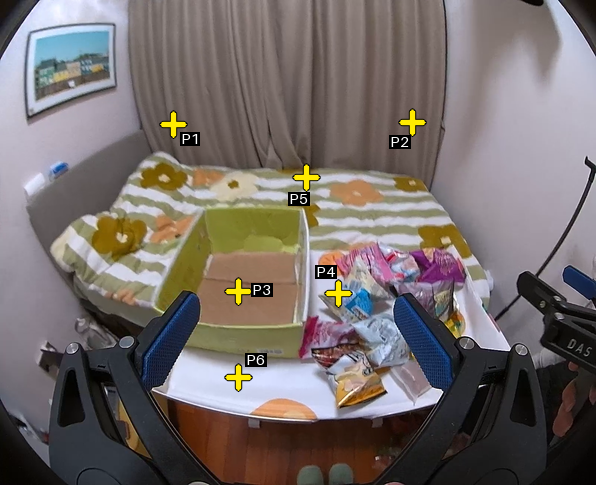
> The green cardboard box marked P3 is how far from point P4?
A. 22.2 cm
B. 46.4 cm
A. 22.2 cm
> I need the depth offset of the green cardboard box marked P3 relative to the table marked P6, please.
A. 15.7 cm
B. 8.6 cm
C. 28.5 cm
A. 15.7 cm
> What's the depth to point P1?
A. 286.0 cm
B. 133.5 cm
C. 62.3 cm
B. 133.5 cm
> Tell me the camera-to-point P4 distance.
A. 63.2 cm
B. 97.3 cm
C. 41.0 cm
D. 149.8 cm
C. 41.0 cm
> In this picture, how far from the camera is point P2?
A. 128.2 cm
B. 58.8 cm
A. 128.2 cm
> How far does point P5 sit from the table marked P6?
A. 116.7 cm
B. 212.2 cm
A. 116.7 cm
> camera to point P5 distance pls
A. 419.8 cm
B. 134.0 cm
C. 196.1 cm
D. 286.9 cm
B. 134.0 cm
